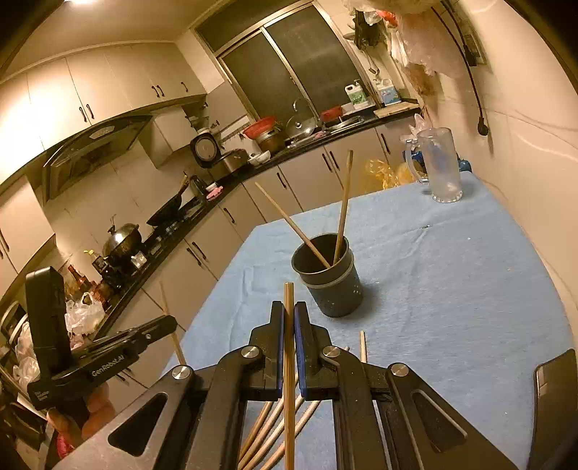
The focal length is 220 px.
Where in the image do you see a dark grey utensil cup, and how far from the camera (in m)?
(331, 280), 0.268 m

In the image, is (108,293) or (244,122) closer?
(108,293)

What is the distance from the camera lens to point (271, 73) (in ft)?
5.10

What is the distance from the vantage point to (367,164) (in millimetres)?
724

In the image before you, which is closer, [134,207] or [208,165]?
[134,207]

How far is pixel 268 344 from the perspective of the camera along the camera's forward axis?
0.288 feet

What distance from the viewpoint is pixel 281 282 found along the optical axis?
1.476 feet

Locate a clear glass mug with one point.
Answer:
[441,166]

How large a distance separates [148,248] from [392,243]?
1382 mm

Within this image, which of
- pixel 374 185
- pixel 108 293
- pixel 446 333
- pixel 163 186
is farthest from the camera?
pixel 163 186

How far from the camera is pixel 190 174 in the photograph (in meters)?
1.88

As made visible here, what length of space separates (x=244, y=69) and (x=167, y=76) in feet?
2.37

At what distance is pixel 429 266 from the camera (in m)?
0.29

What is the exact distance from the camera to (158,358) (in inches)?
34.30

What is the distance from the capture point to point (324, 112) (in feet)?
5.26

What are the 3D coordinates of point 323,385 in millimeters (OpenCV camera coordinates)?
(13, 47, 65)

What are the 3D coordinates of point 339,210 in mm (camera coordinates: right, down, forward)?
(144, -104, 569)

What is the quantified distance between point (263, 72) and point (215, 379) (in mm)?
2255

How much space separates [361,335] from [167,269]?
1.04m

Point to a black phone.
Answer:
(556, 401)
